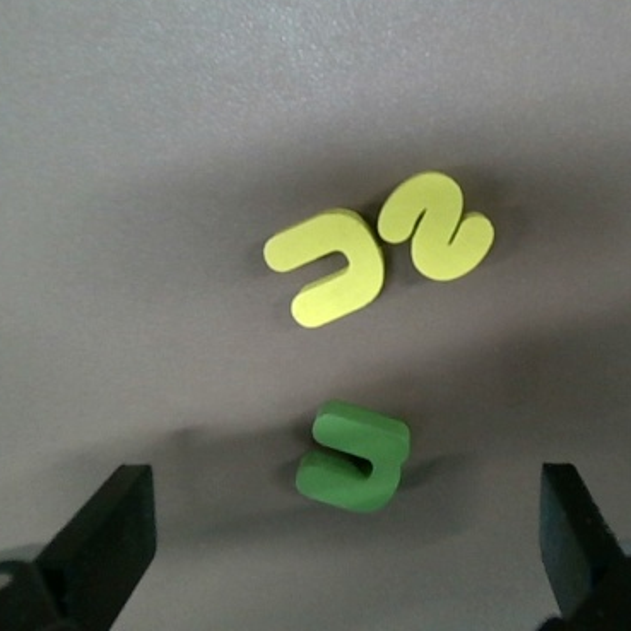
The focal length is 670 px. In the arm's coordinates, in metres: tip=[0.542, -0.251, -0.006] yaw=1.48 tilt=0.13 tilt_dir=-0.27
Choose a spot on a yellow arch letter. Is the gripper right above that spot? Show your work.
Yellow arch letter: pixel (337, 229)
Spot straight below the gripper: (348, 478)
Error right in the image ≈ -0.001 m
Error up in the image ≈ 0.064 m
Image right, in the arm's axes = (cos(yaw), sin(yaw)) = (cos(1.48), sin(1.48)) = (0.091, 0.996)
Image up, in the arm's axes = (-sin(yaw), cos(yaw)) = (-0.996, 0.091)
Move = error right * image right + error up * image up = -0.001 * (0.091, 0.996) + 0.064 * (-0.996, 0.091) = (-0.064, 0.005) m
New position = tip + move = (0.542, -0.251) + (-0.064, 0.005) = (0.478, -0.246) m
Distance to move = sqrt((-0.064)^2 + 0.005^2) = 0.064 m
Lined up (within 0.02 m)? 0.064 >= 0.02, so no
